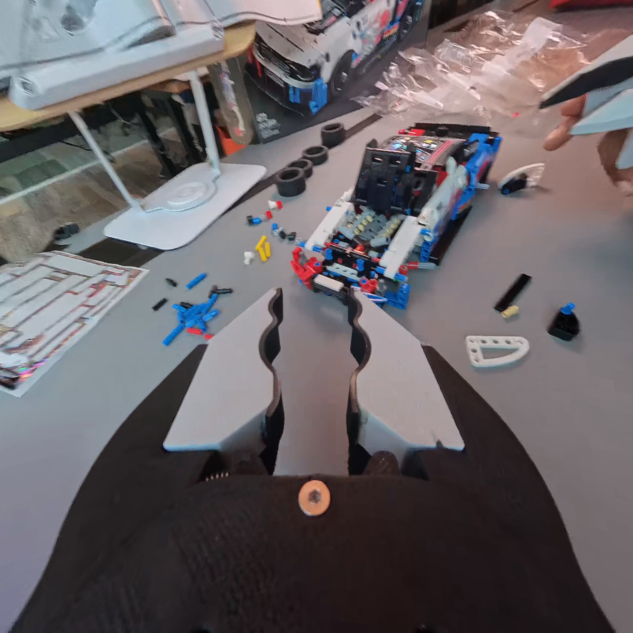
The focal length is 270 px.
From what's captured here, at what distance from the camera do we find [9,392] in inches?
8.87

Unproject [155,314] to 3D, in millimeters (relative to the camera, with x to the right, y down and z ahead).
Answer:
(-163, -3, 269)

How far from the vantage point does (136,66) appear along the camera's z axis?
0.260 m

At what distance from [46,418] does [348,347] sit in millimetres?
248

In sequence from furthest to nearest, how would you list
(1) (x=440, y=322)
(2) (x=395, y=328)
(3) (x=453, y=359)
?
1. (1) (x=440, y=322)
2. (3) (x=453, y=359)
3. (2) (x=395, y=328)

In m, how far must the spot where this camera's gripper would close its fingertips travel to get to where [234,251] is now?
0.199

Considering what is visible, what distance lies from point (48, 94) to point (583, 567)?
476mm

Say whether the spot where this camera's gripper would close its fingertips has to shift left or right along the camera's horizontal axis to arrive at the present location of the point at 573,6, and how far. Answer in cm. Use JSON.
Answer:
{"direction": "right", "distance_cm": 62.2}

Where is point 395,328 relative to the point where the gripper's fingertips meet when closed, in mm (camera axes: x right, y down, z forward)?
(31, 19, -50)

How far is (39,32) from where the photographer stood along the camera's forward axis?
21.8cm

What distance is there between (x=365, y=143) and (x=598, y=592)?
53.1 cm

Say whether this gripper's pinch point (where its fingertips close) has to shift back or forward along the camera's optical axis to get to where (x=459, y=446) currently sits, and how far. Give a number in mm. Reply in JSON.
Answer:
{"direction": "back", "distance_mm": 90}

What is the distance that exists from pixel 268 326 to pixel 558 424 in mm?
184

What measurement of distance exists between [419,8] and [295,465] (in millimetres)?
751

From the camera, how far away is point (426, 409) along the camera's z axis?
7.2 centimetres

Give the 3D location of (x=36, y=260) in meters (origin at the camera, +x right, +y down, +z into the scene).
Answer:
(-0.353, -0.071, 0.335)

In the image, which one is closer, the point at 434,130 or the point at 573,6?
the point at 434,130

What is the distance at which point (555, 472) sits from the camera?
5.74 inches

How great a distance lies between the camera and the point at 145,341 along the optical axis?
0.812 ft

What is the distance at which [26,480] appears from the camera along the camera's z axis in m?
0.184

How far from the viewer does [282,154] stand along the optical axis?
47.1cm

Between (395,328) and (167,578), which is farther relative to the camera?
(395,328)

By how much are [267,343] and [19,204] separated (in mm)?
3649

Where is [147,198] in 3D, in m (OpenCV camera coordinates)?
(-0.273, -0.191, 0.429)

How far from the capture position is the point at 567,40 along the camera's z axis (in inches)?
16.33

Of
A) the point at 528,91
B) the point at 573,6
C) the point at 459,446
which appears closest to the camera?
the point at 459,446

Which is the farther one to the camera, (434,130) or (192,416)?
(434,130)
